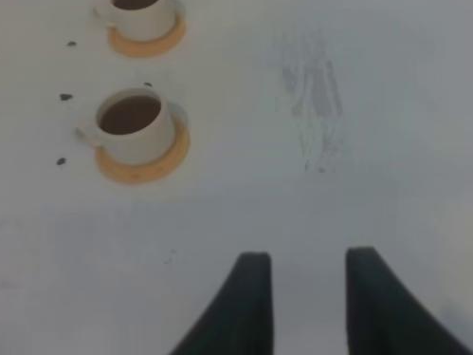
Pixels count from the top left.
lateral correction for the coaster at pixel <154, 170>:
left
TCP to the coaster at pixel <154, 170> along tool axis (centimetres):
28.0
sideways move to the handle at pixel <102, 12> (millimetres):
left 161
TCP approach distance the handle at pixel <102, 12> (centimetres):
41.5
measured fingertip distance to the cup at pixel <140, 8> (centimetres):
44.3
